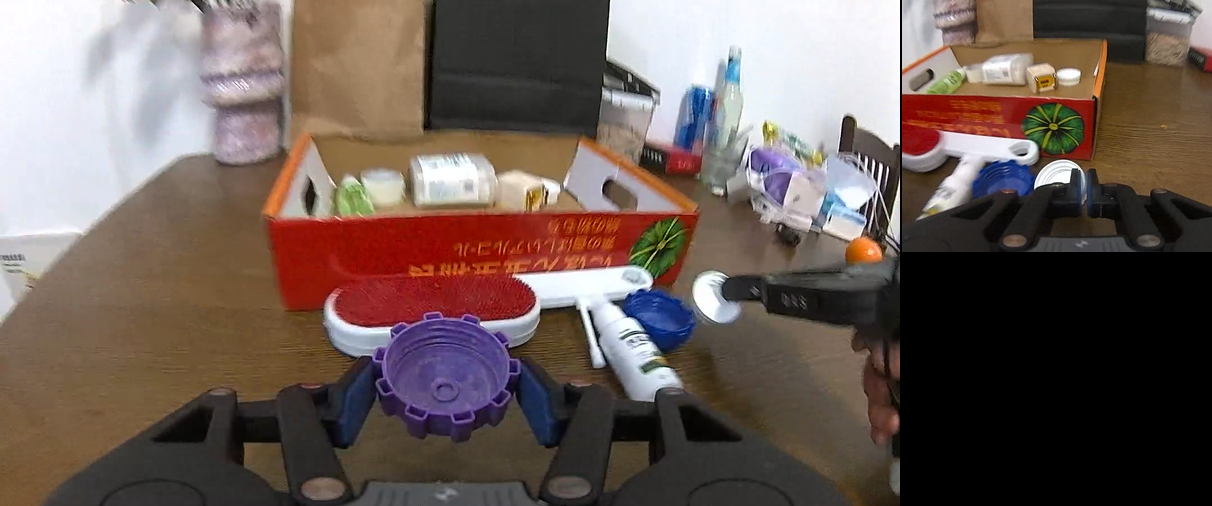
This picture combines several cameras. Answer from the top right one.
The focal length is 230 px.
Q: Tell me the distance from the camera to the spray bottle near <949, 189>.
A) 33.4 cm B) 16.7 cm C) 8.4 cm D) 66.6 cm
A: B
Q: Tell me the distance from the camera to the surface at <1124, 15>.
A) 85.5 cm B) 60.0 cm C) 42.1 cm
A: C
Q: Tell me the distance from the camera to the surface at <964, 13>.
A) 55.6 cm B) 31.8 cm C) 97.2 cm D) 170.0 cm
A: A
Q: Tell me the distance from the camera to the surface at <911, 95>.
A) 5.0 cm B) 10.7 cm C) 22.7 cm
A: C
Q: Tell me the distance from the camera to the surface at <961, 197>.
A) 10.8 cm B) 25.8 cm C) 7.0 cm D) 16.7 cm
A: D
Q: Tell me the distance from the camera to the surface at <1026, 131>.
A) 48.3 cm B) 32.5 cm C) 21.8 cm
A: C
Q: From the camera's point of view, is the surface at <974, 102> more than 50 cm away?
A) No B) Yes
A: A
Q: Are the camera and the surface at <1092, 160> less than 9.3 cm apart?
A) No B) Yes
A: A
